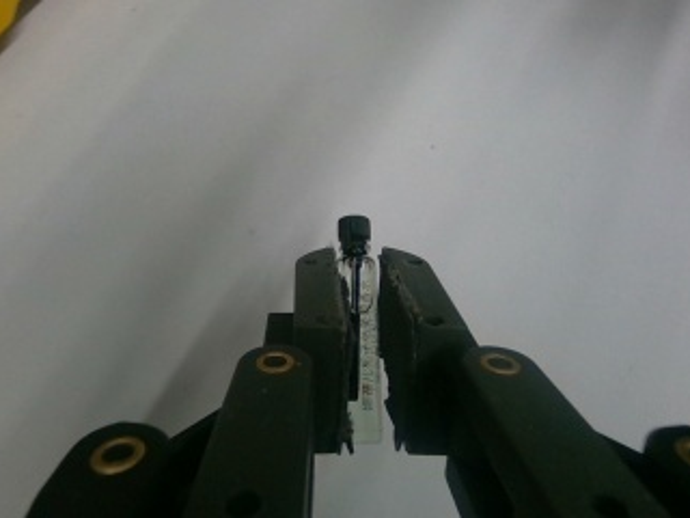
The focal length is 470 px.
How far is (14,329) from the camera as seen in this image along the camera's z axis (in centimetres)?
13.1

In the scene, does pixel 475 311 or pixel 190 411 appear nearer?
pixel 190 411

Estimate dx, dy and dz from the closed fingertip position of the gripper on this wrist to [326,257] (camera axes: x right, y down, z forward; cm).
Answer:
(-0.7, -0.8, -1.7)

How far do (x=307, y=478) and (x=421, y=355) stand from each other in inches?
1.19

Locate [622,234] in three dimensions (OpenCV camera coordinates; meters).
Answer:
(0.099, -0.009, 0.173)

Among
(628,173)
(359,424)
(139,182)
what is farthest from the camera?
(628,173)

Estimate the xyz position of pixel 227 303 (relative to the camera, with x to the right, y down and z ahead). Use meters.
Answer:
(-0.036, 0.014, 0.143)

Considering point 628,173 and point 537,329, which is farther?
point 628,173

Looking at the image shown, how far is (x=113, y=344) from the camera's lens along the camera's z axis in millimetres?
134

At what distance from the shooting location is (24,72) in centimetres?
16.1

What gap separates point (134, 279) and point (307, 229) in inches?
2.23

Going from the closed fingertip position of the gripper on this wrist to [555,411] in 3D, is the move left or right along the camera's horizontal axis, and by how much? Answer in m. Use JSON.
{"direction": "right", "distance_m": 0.025}

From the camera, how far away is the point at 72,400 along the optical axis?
12.7cm

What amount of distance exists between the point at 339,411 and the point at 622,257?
13.5 centimetres

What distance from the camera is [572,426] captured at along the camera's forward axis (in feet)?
0.20

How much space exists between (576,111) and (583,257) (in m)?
0.06

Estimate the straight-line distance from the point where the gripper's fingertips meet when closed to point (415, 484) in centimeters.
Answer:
6.1

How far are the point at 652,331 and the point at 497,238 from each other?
0.06m

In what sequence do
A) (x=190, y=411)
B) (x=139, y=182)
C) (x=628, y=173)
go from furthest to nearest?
(x=628, y=173) → (x=139, y=182) → (x=190, y=411)

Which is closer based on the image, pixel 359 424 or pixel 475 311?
pixel 359 424

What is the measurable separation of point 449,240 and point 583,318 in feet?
0.17

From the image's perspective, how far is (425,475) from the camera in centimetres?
13.4

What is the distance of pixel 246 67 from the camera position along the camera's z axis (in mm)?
176

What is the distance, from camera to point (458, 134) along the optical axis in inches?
7.02

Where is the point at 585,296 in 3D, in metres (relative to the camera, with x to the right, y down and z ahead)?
(0.080, 0.013, 0.162)

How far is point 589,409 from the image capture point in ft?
0.49

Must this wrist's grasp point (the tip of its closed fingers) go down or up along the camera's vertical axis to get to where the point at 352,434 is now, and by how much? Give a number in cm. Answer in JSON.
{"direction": "down", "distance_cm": 2.5}
